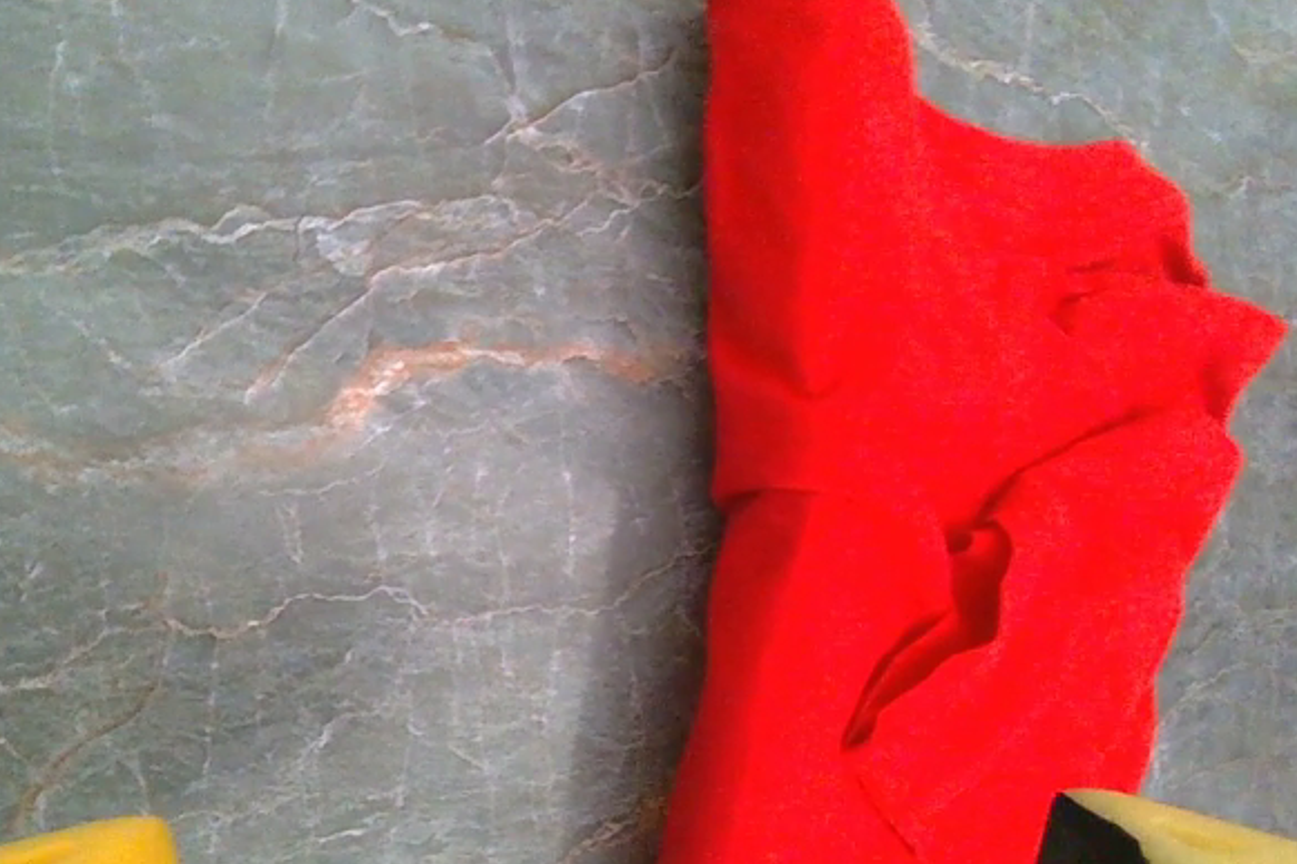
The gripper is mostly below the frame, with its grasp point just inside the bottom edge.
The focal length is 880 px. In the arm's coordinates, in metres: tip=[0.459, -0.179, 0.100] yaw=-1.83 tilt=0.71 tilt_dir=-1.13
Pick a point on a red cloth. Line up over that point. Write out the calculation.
Red cloth: pixel (978, 360)
Spot straight below the gripper: (362, 694)
Offset right in the image ~ 0.143 m
Offset up in the image ~ 0.068 m
Image right, in the arm's axes = (cos(yaw), sin(yaw)) = (cos(-1.83), sin(-1.83)) = (-0.256, -0.967)
Image up, in the arm's axes = (-sin(yaw), cos(yaw)) = (0.967, -0.256)
Move = offset right * image right + offset up * image up = 0.143 * (-0.256, -0.967) + 0.068 * (0.967, -0.256) = (0.029, -0.156) m
Target = tip + move = (0.459, -0.179) + (0.029, -0.156) = (0.488, -0.335) m
Distance to move = sqrt(0.029**2 + (-0.156)**2) = 0.159 m
Lined up already (within 0.02 m)? 0.159 >= 0.02, so no
